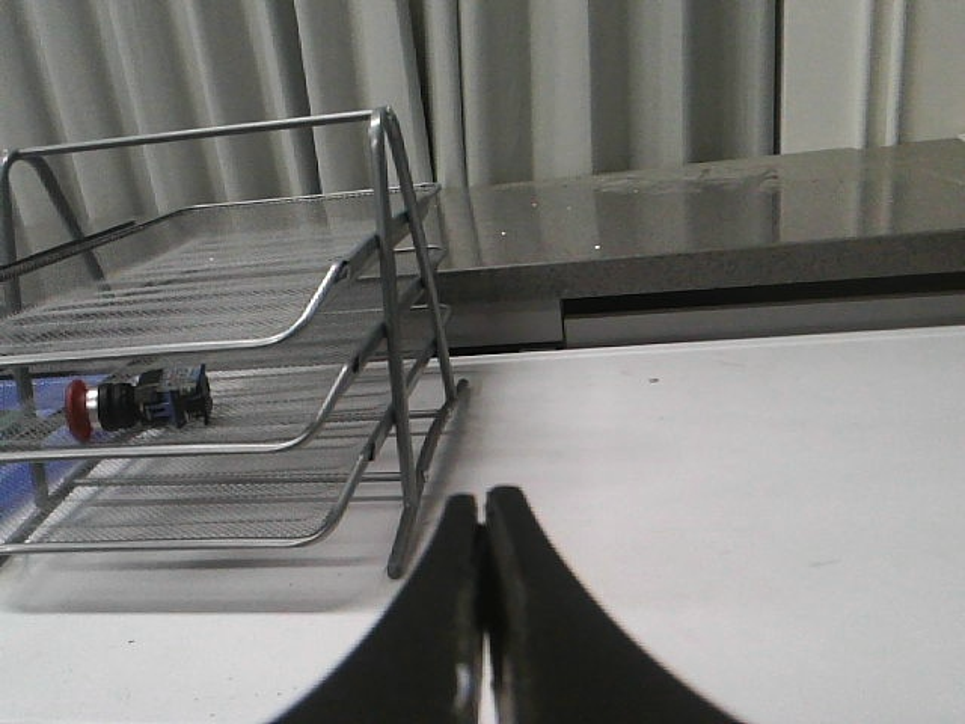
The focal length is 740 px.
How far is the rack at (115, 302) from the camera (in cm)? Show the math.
Actual span ~ 27.9 cm
Edge pixels: (232, 125), (232, 546)
Span in the image = 546 - 125 = 421 px
Distance from the camera = focal length * actual span / span in the image = 740 * 27.9 / 421 = 49.0 cm
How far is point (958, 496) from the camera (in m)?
0.464
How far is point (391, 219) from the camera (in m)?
0.468
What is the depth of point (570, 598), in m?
0.081
